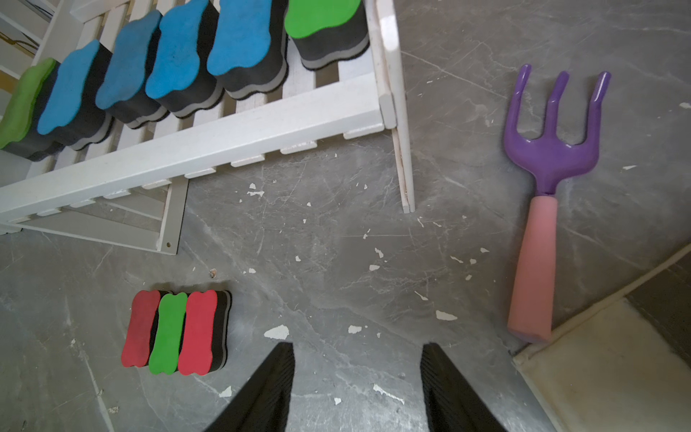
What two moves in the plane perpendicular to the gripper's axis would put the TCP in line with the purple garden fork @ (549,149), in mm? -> Move 168 millimeters right and 43 millimeters up.
